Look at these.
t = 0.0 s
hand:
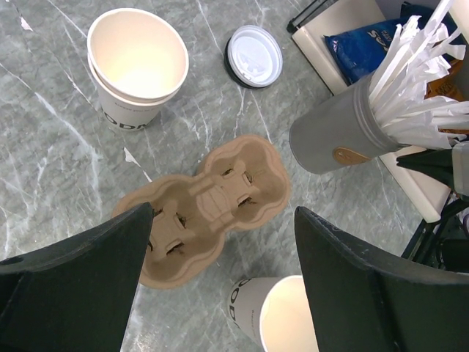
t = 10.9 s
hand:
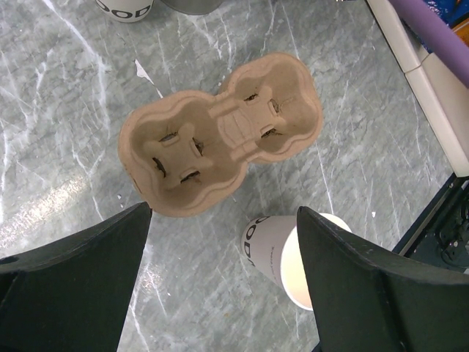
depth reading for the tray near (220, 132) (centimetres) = 27
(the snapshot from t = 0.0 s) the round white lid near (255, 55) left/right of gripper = right
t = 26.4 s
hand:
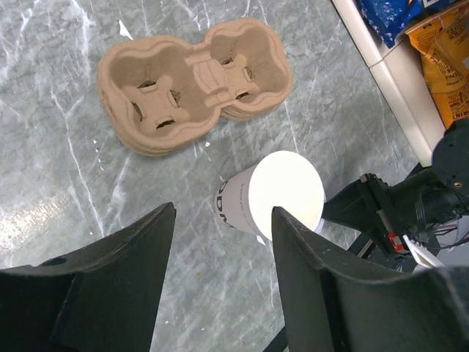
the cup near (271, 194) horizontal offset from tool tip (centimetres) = right: 4
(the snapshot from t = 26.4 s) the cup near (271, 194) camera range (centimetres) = 27
